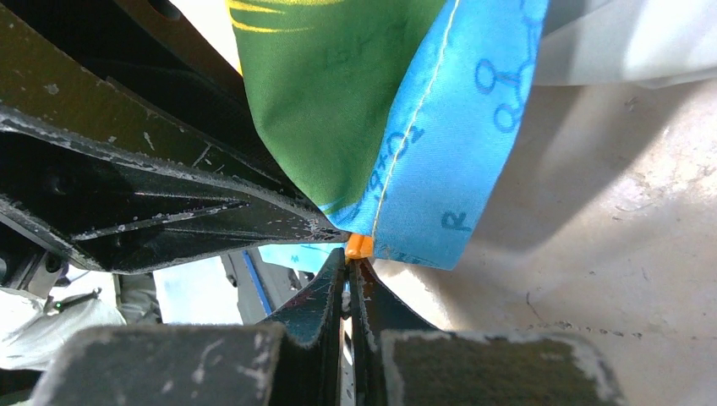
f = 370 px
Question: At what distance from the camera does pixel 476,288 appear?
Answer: roughly 4.6 inches

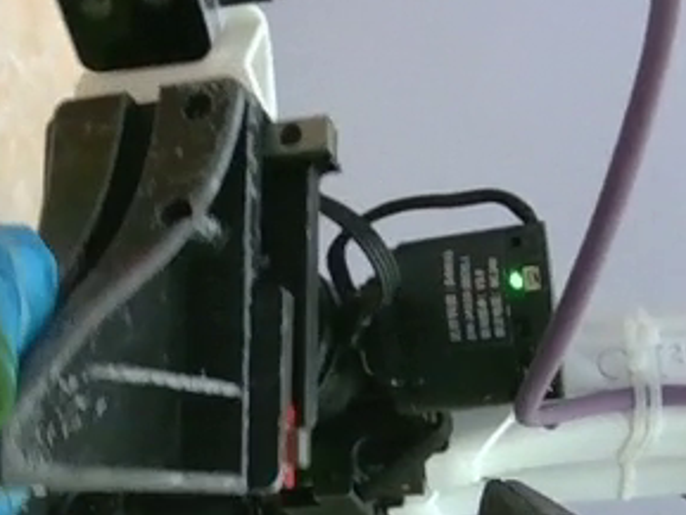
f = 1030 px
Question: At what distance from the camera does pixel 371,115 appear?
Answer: roughly 31.0 inches

